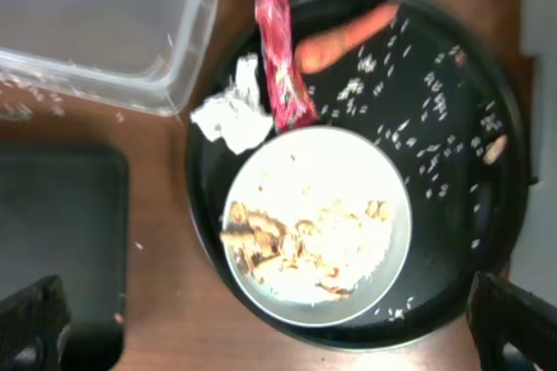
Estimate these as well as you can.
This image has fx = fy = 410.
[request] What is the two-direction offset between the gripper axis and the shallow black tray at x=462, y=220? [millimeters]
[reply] right: 206, down: 192
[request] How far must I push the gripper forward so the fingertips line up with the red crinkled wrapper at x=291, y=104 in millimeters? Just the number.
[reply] 302
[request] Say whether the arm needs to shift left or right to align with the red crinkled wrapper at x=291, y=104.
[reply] right
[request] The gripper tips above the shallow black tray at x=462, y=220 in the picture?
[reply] no
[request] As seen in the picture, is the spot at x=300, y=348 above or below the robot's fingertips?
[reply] below
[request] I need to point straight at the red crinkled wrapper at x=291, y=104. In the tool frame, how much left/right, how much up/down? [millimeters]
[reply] right: 19, down: 62
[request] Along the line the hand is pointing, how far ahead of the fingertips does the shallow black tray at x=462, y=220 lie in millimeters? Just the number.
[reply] 296
